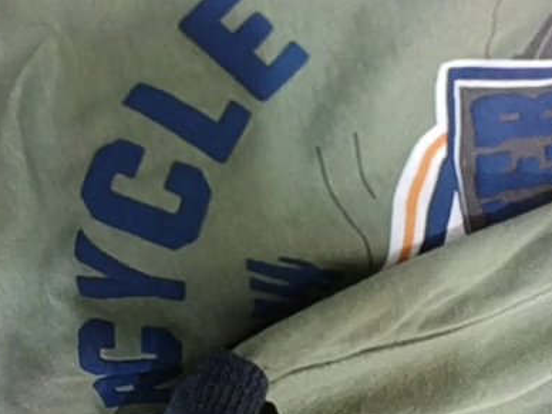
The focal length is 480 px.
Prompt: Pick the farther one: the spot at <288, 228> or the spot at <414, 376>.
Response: The spot at <414, 376>.

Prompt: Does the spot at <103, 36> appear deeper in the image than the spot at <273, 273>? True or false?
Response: False.

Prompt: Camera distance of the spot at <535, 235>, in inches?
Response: Approx. 5.5 inches.

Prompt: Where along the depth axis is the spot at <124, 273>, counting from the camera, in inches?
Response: Approx. 4.9 inches.

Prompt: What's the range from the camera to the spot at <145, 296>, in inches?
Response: Approx. 5.0 inches.

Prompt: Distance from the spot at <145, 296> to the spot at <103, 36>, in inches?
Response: Approx. 2.7 inches.

